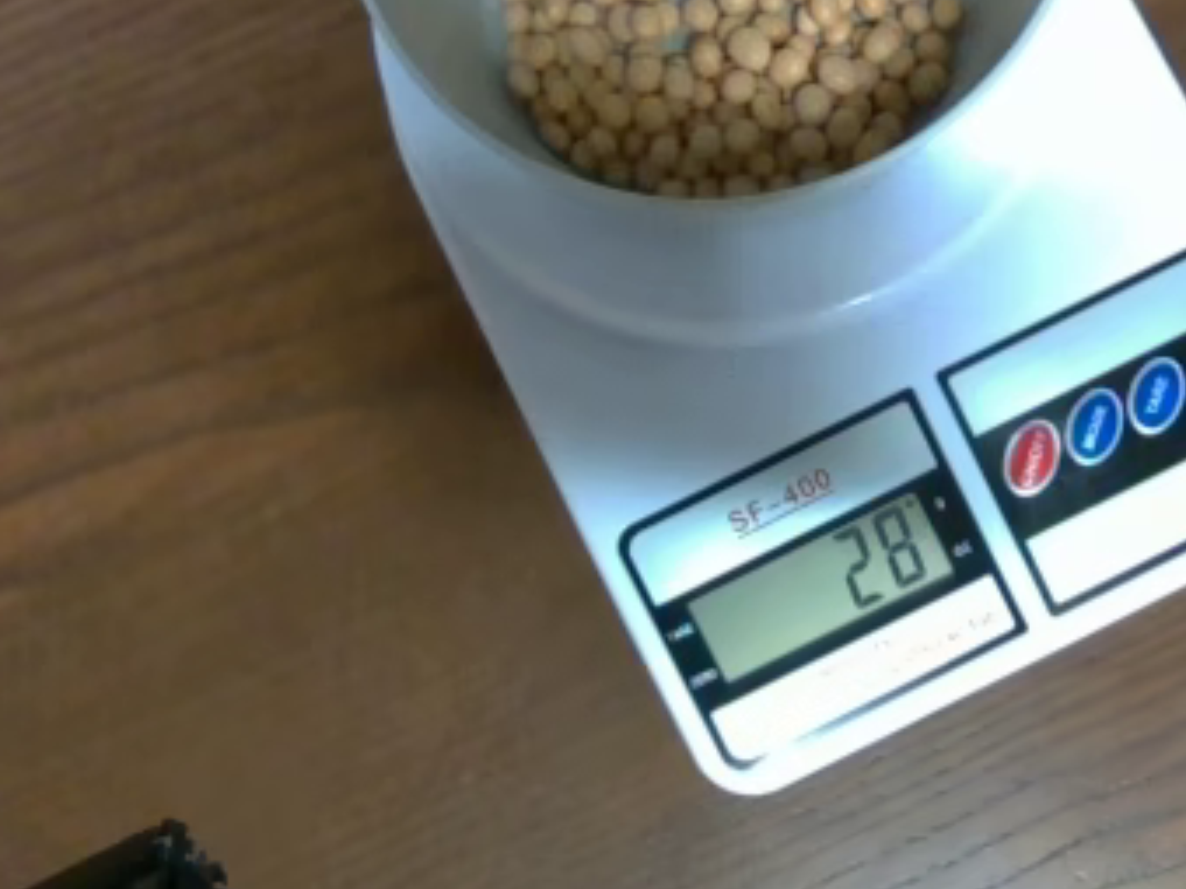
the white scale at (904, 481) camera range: 23.2 cm
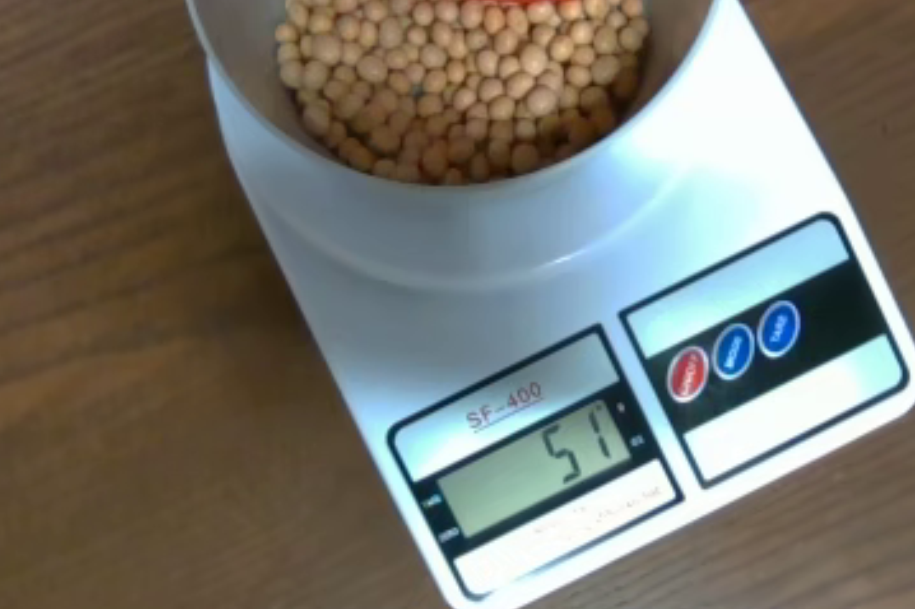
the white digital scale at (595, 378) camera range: 23.2 cm
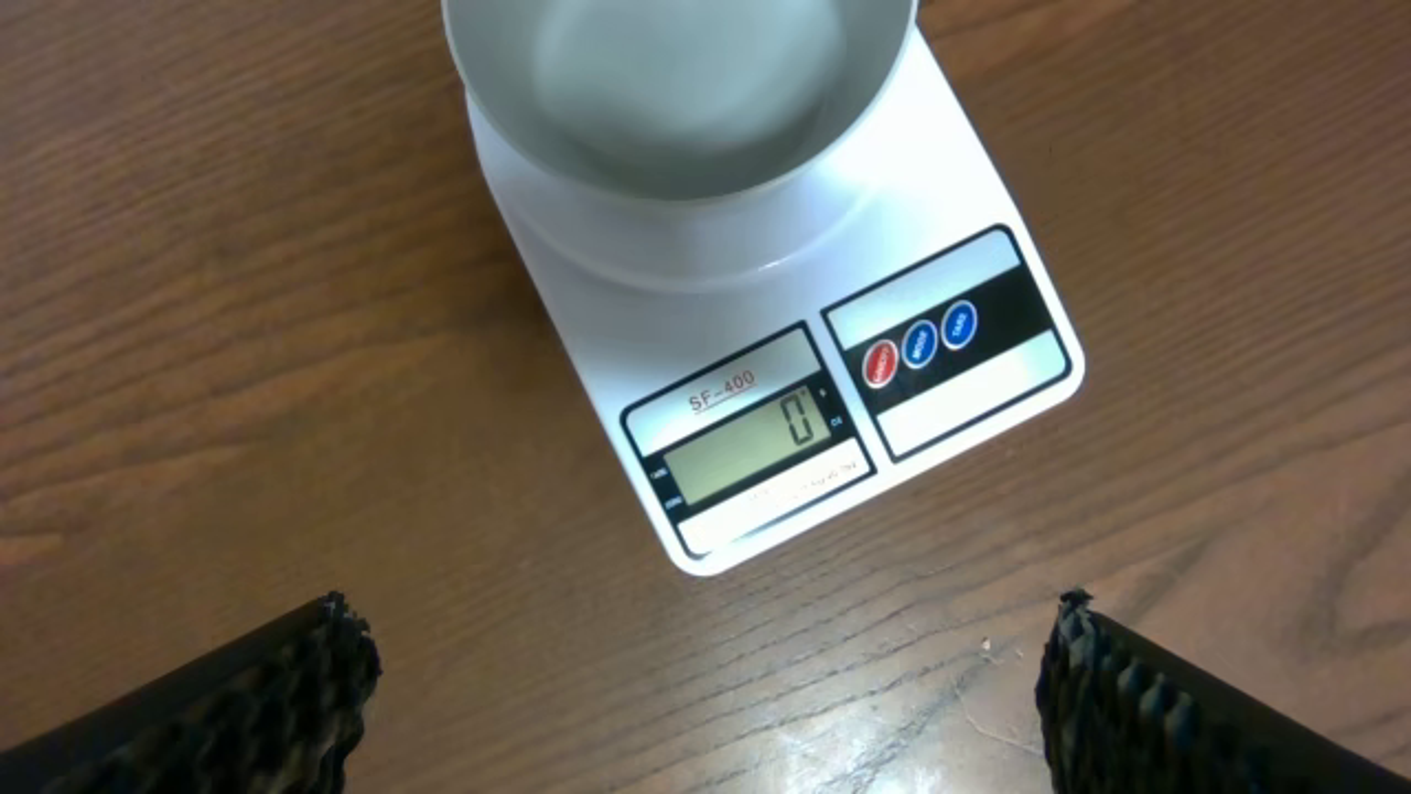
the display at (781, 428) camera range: 23.2 cm
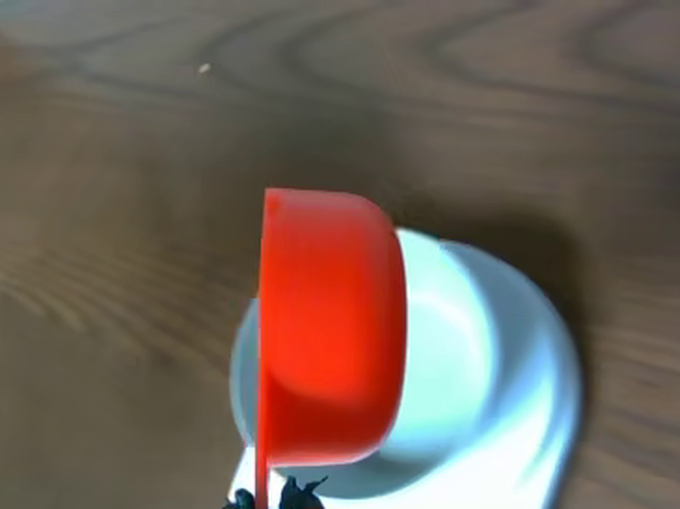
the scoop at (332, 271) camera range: 9.3 cm
